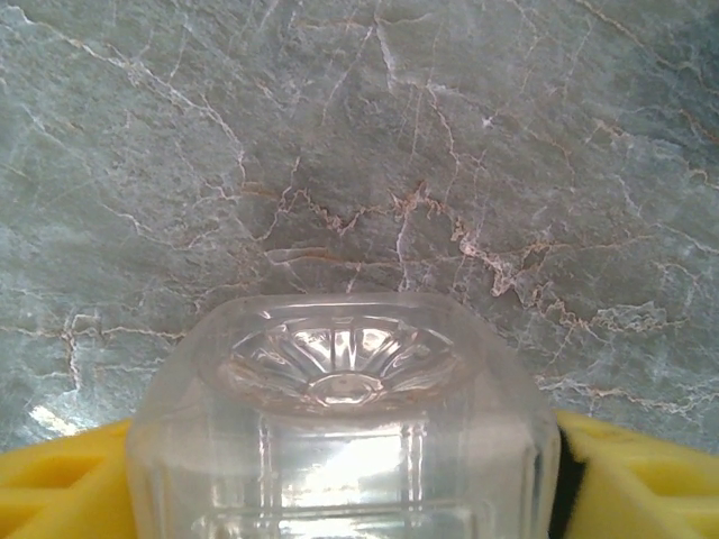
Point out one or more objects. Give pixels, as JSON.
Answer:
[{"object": "clear bottle", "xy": [338, 372]}]

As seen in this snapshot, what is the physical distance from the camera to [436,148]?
4.32 inches

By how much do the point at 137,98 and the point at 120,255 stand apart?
3.7 cm

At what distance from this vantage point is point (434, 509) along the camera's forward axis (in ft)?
0.215

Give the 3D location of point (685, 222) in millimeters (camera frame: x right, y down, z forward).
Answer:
(90, -13, 118)

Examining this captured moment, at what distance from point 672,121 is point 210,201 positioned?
0.394 ft

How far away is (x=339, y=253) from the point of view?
0.363ft

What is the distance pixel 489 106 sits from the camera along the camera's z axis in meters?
0.110

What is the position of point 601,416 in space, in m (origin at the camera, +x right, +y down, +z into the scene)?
(0.070, 0.041, 0.123)

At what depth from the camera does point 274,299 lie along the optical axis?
11.1cm

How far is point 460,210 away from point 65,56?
0.325ft

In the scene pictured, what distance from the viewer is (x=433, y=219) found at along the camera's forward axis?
11.2 cm

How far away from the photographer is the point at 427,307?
114mm

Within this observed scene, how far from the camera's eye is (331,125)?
0.107 meters

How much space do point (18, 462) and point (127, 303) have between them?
43 millimetres
